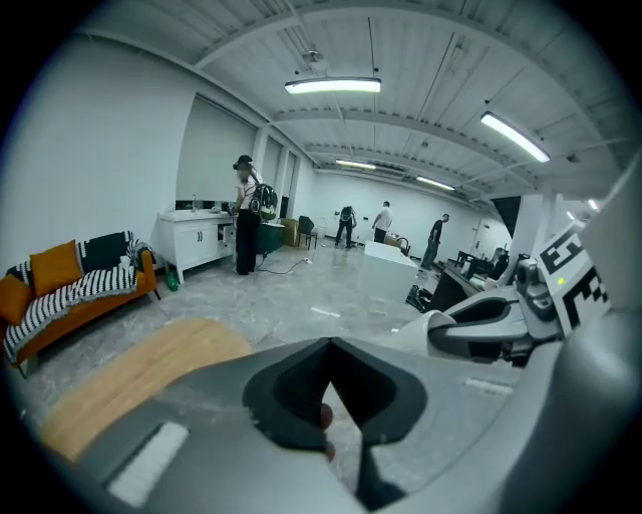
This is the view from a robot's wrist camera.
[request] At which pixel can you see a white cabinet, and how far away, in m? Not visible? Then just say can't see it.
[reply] 195,241, 1.5 meters
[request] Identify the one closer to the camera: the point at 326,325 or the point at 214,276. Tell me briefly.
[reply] The point at 326,325 is closest.
